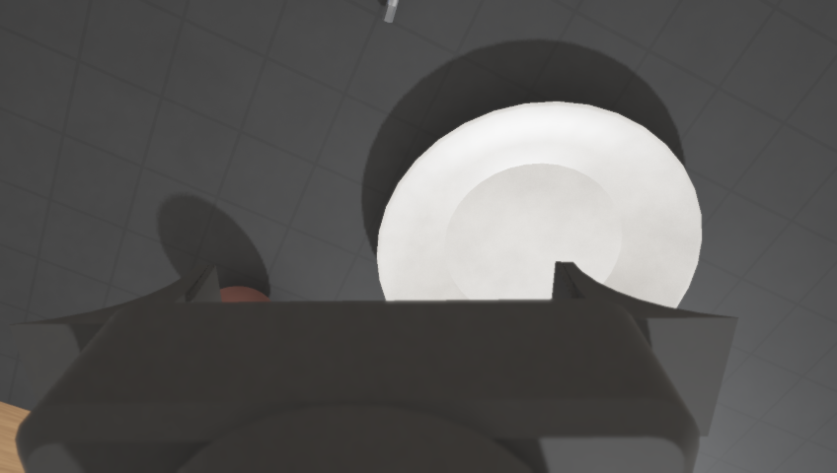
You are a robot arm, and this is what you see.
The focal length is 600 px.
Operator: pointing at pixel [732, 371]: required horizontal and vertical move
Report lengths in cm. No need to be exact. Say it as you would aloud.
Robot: twenty-eight centimetres right, twenty-two centimetres down
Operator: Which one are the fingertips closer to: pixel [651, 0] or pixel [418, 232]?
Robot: pixel [418, 232]
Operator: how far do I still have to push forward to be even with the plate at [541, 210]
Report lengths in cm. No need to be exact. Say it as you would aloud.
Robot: twenty-three centimetres
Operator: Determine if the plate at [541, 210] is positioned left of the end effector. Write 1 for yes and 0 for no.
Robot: 0
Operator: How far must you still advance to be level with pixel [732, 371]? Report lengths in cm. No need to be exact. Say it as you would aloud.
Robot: twenty-four centimetres
